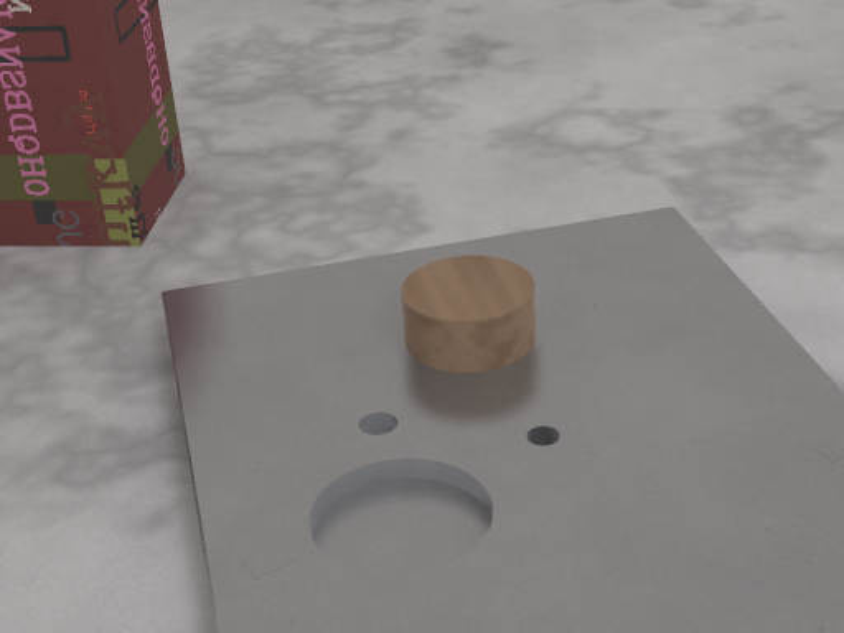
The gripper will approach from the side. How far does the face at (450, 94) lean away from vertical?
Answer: 90 degrees.
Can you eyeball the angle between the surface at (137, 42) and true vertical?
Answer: 0 degrees.
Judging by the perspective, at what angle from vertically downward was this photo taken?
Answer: 60 degrees.
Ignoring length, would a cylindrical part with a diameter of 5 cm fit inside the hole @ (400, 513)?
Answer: No.
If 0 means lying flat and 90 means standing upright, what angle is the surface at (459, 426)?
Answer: 0 degrees.
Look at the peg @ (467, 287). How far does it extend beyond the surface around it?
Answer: 1 cm.
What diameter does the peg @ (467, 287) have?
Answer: 3 cm.
